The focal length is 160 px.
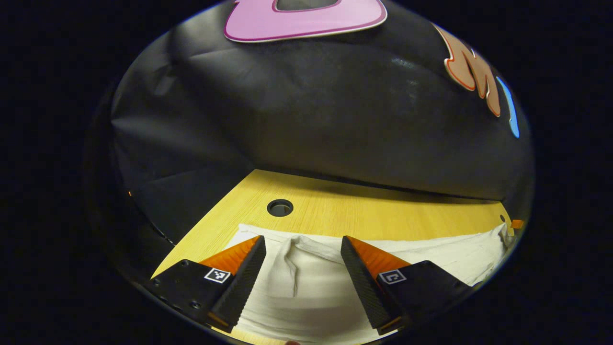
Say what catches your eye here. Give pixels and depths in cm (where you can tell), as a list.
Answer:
- table (383, 215): 27.3 cm
- trousers (431, 254)

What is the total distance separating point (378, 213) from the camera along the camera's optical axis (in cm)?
27.7

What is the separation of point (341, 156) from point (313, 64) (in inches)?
7.09

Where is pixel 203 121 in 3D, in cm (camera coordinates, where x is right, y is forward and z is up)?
(-22.6, 26.2, 13.4)

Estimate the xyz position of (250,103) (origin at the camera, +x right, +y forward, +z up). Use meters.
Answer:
(-0.096, 0.222, 0.139)

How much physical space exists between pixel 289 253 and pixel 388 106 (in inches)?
10.72

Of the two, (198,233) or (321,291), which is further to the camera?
(198,233)

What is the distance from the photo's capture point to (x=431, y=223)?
0.785 ft

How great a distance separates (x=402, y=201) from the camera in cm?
30.7

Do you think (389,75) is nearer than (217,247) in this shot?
Yes

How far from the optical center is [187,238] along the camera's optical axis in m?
0.194

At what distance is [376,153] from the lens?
0.787 feet

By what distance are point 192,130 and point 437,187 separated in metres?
0.582

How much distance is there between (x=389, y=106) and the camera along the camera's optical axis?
171 mm

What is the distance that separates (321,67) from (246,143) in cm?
22.7

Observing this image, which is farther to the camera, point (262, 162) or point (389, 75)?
point (262, 162)

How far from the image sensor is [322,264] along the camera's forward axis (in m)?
0.176

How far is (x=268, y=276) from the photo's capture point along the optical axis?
0.157 metres
